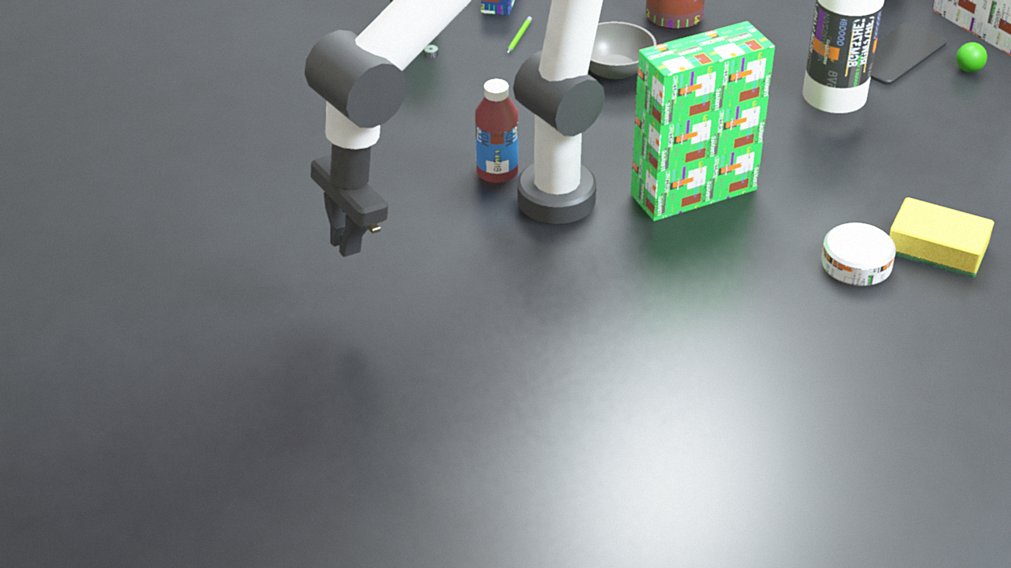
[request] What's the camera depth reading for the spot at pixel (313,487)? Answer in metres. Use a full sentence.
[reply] The depth of the spot at pixel (313,487) is 1.65 meters.
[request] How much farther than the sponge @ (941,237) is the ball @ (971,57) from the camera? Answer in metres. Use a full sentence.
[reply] The distance from the camera to the ball @ (971,57) minus the distance to the sponge @ (941,237) comes out to 0.31 meters.
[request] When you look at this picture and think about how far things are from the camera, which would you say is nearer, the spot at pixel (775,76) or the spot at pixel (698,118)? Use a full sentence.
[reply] The spot at pixel (775,76) and the spot at pixel (698,118) differ in depth, and the closer of them is the spot at pixel (698,118).
